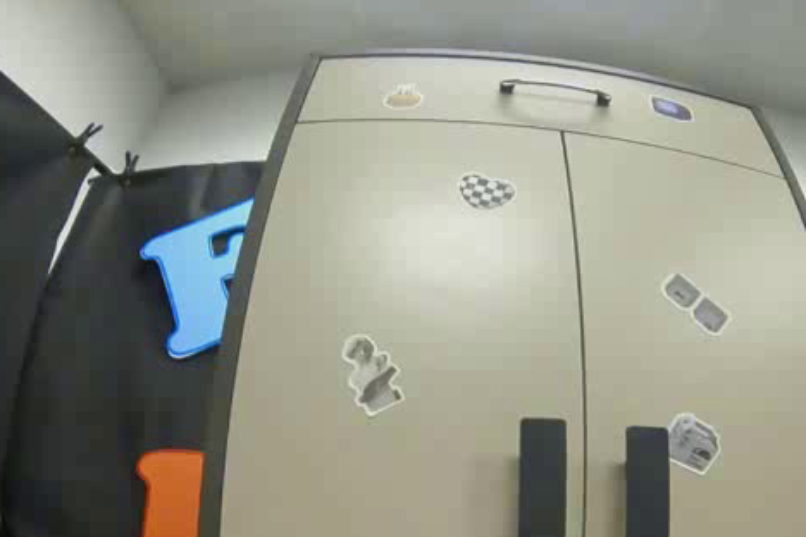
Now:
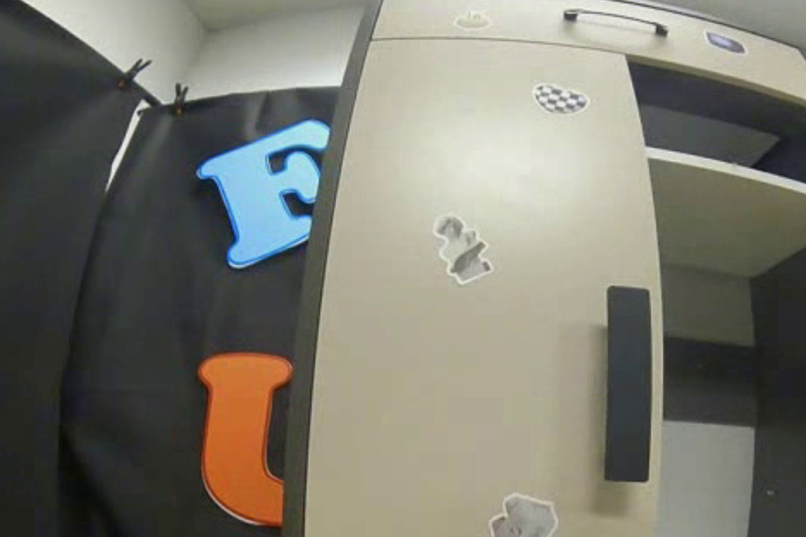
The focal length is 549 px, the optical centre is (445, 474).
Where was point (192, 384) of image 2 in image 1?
[130, 479]
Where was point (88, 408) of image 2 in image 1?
[29, 494]
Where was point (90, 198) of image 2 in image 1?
[34, 274]
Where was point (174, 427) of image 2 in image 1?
[113, 523]
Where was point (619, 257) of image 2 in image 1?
[537, 379]
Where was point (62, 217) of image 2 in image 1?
[6, 295]
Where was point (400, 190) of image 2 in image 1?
[312, 301]
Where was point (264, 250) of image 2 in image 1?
[203, 341]
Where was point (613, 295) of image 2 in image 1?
[527, 426]
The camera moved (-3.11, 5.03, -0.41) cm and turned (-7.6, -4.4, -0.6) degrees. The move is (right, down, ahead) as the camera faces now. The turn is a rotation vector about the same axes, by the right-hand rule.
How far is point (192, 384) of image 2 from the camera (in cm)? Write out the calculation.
Same point in image 1: (130, 479)
Lens distortion: too large to triangulate
Depth by eye ≈ 74.1 cm
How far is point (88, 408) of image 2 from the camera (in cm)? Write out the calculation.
Same point in image 1: (29, 494)
Lens distortion: too large to triangulate
Depth by eye ≈ 68.7 cm
